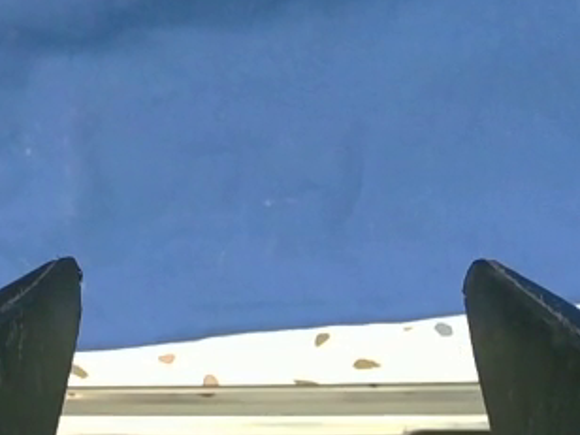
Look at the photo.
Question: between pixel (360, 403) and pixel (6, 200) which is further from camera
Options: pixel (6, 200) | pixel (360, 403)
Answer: pixel (360, 403)

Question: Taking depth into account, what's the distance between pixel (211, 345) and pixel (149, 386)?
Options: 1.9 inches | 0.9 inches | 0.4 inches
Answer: 1.9 inches

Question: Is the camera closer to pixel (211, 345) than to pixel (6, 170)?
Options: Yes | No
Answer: No

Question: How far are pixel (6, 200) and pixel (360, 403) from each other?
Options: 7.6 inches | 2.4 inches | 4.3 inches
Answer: 7.6 inches

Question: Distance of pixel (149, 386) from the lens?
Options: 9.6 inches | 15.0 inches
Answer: 15.0 inches

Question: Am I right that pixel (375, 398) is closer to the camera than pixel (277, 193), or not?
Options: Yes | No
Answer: No

